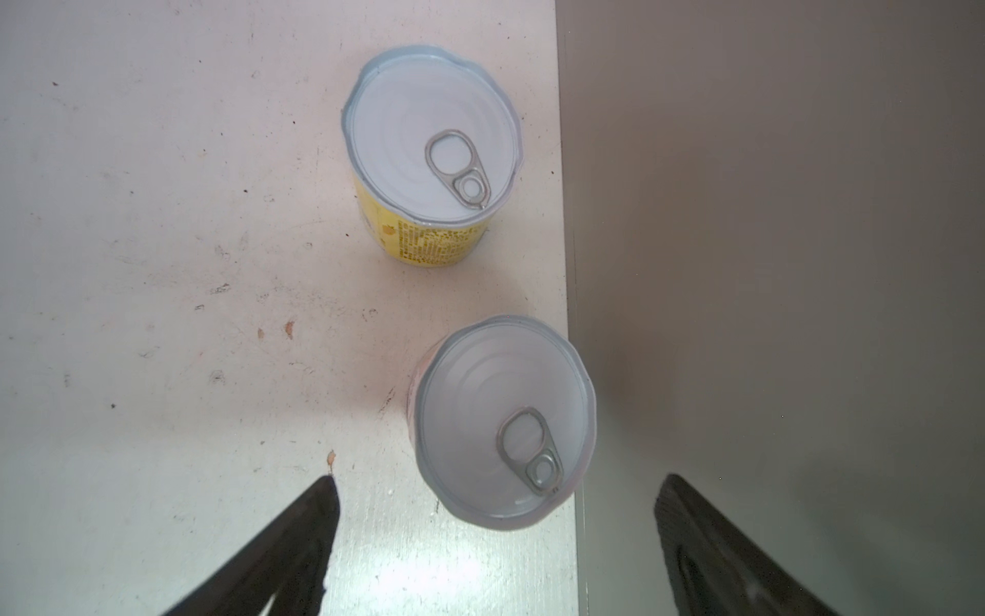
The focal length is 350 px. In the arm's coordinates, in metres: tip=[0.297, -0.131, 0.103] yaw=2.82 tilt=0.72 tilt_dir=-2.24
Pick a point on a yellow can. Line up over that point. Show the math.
Yellow can: pixel (429, 116)
Going straight down, the gripper lands at: (465, 470)
Gap right in the picture ≈ -0.019 m
Gap up in the picture ≈ 0.130 m
Picture right, in the arm's axes = (cos(yaw), sin(yaw)) = (cos(2.82), sin(2.82)) = (-0.949, 0.316)
Picture up, in the arm's axes = (-sin(yaw), cos(yaw)) = (-0.316, -0.949)
Move = gap right · picture right + gap up · picture up = -0.019 · (-0.949, 0.316) + 0.130 · (-0.316, -0.949) = (-0.023, -0.129) m
Goal = tip + move = (0.297, -0.131) + (-0.023, -0.129) = (0.274, -0.260) m
Length of the move = √((-0.023)² + (-0.129)²) = 0.131 m
Already lined up (within 0.02 m)? 0.131 ≥ 0.02, so no
